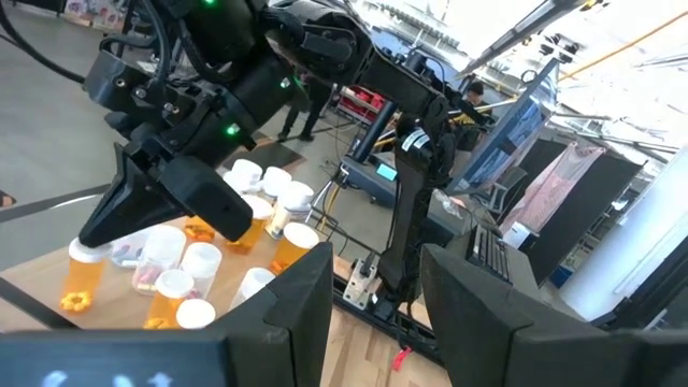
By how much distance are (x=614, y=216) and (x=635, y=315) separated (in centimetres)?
357.9

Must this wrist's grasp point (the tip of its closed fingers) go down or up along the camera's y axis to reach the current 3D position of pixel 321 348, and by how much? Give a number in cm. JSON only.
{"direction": "down", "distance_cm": 1.8}

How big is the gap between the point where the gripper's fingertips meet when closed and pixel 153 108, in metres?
0.210

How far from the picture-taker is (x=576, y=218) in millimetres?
3382

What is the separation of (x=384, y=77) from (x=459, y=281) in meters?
0.313

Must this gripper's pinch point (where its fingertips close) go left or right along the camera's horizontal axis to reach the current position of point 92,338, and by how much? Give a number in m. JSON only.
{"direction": "left", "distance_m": 0.036}

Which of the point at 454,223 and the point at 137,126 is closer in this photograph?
the point at 137,126

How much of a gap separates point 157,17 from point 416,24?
5105 millimetres

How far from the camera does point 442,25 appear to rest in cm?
460.7

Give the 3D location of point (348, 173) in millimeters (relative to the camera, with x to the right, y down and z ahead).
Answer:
(6, -76, 1154)

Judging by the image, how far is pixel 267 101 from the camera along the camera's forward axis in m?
0.289

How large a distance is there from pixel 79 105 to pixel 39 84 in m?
0.345

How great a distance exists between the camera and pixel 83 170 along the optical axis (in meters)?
2.089

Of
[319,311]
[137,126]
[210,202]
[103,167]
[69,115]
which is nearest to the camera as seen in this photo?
[319,311]

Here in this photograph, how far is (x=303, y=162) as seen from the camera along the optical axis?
385.6 centimetres

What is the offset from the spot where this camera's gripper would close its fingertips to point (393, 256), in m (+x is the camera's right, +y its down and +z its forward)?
(0.074, 0.088, 0.519)

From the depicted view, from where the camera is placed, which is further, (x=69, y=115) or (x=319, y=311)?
(x=69, y=115)

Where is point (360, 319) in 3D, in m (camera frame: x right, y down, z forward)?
(0.027, 0.241, 0.681)

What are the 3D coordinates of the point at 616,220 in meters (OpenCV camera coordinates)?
(2.651, 0.237, 3.391)

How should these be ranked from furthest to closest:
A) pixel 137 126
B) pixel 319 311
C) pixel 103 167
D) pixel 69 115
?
pixel 69 115 → pixel 103 167 → pixel 137 126 → pixel 319 311

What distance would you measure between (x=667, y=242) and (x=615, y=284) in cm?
56.1

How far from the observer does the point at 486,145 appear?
1.008 metres

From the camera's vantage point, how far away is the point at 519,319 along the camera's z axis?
61mm

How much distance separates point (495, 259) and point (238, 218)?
3.389ft

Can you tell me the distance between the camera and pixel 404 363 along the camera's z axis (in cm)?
62.9

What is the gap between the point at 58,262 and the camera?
310 mm
